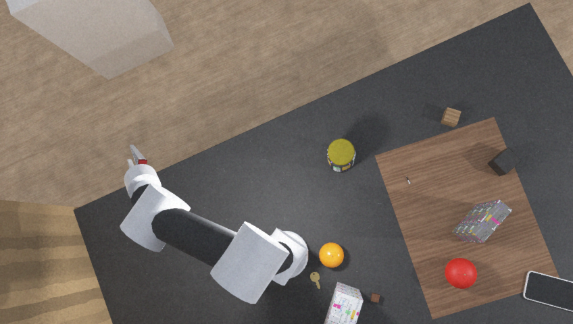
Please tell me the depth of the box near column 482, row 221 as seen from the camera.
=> about 1.04 m
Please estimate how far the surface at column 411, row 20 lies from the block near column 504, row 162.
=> about 1.05 m
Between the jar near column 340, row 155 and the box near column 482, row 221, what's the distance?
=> about 0.35 m
